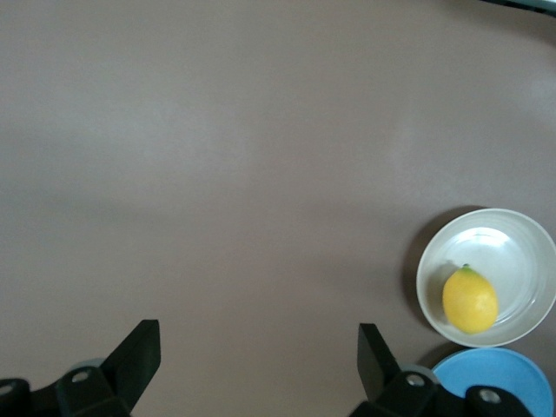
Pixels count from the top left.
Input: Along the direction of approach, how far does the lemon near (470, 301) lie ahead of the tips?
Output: Approximately 10.1 inches.
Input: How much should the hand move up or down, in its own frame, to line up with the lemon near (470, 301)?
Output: Down: 3.0 inches.
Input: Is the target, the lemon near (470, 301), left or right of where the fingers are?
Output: Right.
